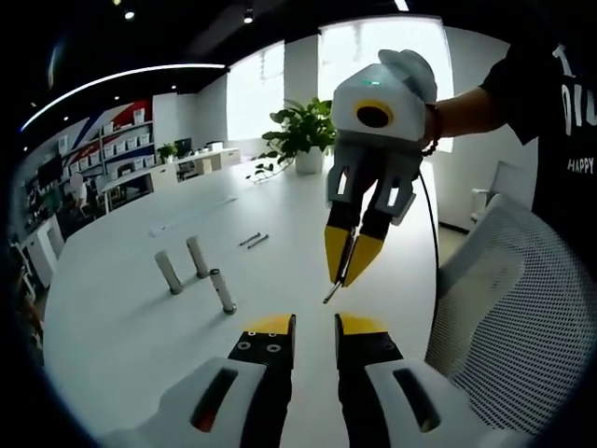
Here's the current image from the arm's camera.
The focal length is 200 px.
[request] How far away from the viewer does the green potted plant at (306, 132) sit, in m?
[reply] about 0.772 m
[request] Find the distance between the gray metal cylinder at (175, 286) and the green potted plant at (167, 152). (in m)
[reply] about 3.260 m
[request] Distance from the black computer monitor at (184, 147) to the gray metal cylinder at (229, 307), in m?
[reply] about 3.764 m
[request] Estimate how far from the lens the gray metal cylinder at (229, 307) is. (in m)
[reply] about 0.214 m
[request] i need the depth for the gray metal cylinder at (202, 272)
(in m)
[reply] about 0.270 m
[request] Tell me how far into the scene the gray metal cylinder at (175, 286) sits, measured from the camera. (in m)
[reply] about 0.233 m
